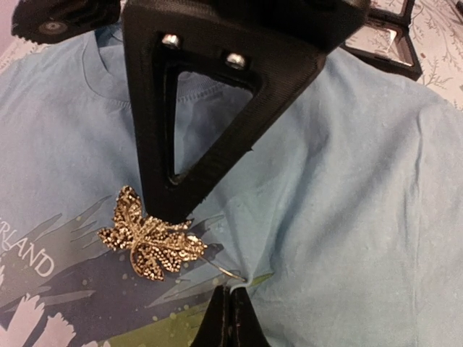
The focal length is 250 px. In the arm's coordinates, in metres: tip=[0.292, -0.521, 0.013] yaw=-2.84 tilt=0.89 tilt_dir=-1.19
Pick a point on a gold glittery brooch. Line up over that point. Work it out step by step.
Gold glittery brooch: at (160, 245)
Going straight down, the gripper lands at: (232, 294)
Gap right in the picture ≈ -0.028 m
Gap up in the picture ≈ 0.020 m
Picture right, in the arm's axes = (cos(yaw), sin(yaw)) = (cos(-2.84), sin(-2.84)) = (-0.955, -0.297)
Picture up, in the arm's axes = (-sin(yaw), cos(yaw)) = (0.297, -0.955)
Move = gap right * picture right + gap up * picture up = -0.028 * (-0.955, -0.297) + 0.020 * (0.297, -0.955) = (0.033, -0.011) m
Target = tip + move = (0.292, -0.521) + (0.033, -0.011) = (0.325, -0.532) m
Distance to move = sqrt(0.033^2 + (-0.011)^2) = 0.035 m
Lined up already (within 0.02 m)? 0.035 >= 0.02, so no
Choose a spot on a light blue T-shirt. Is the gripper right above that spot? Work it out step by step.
Light blue T-shirt: at (338, 216)
Going straight down, the gripper lands at: (232, 294)
Gap right in the picture ≈ 0.051 m
Gap up in the picture ≈ 0.033 m
Picture right, in the arm's axes = (cos(yaw), sin(yaw)) = (cos(-2.84), sin(-2.84)) = (-0.955, -0.297)
Picture up, in the arm's axes = (-sin(yaw), cos(yaw)) = (0.297, -0.955)
Move = gap right * picture right + gap up * picture up = 0.051 * (-0.955, -0.297) + 0.033 * (0.297, -0.955) = (-0.039, -0.047) m
Target = tip + move = (0.292, -0.521) + (-0.039, -0.047) = (0.253, -0.568) m
Distance to move = sqrt((-0.039)^2 + (-0.047)^2) = 0.061 m
Lined up (within 0.02 m)? 0.061 >= 0.02, so no
